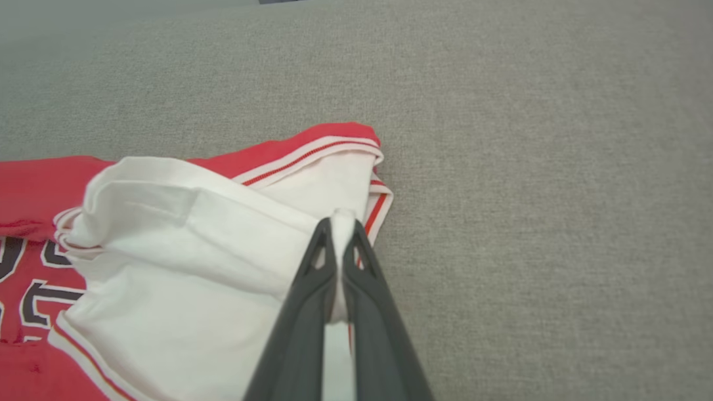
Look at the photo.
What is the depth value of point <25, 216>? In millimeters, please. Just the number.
171
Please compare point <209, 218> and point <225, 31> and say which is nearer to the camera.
point <209, 218>
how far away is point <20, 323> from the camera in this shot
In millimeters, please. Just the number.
153
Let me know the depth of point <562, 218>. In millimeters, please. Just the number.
169
